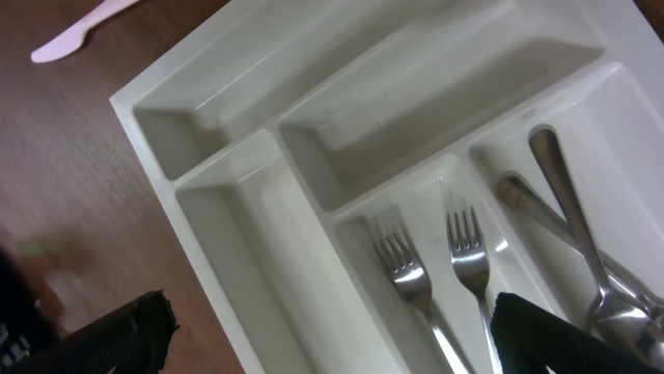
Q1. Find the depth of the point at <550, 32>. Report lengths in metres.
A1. Somewhere near 0.228 m.

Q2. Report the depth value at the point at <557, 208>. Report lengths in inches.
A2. It's roughly 9.5 in from the lens.

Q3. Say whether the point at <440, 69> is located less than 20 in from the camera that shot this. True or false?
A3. true

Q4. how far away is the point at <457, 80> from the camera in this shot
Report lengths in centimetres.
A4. I'd estimate 25.8 cm.

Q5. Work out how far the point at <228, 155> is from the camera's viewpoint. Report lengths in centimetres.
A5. Its depth is about 26.1 cm.

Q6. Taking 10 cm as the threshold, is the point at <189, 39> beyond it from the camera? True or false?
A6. true

